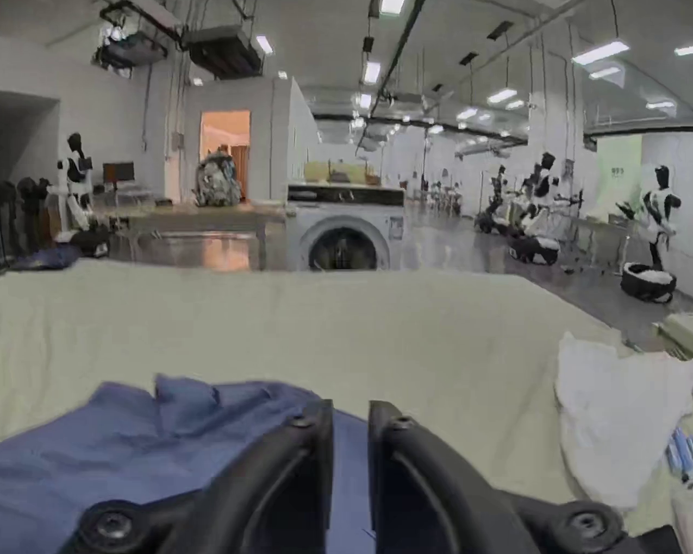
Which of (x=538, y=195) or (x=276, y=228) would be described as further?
(x=538, y=195)

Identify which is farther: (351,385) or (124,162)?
(124,162)

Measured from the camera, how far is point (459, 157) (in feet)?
22.900

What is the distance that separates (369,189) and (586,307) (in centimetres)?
237.8

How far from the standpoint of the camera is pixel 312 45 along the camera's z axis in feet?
22.367

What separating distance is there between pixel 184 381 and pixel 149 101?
681.7 cm

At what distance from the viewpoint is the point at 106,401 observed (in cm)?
33.6

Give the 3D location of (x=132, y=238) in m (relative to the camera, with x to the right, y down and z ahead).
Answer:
(-1.174, -0.206, 1.431)

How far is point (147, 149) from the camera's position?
500.4cm

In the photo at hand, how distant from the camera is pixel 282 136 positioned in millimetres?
5865

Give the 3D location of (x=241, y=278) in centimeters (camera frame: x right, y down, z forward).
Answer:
(-31.8, 0.5, 90.2)

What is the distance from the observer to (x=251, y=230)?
4.519ft

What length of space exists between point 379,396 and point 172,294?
610 millimetres

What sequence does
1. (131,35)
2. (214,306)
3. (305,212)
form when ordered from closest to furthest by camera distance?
(214,306), (305,212), (131,35)

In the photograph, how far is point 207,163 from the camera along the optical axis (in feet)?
4.587

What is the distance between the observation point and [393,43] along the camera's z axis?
6833 mm

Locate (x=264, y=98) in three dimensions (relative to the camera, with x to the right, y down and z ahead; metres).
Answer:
(-1.710, -3.691, 5.557)

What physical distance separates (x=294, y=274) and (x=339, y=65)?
837.3cm

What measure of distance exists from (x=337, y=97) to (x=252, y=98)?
2789mm

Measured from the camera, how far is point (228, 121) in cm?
582.0

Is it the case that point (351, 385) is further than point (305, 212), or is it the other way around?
point (305, 212)

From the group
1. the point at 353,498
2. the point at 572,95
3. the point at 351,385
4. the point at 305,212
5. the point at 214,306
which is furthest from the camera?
the point at 572,95

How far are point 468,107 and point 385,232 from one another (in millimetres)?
7864
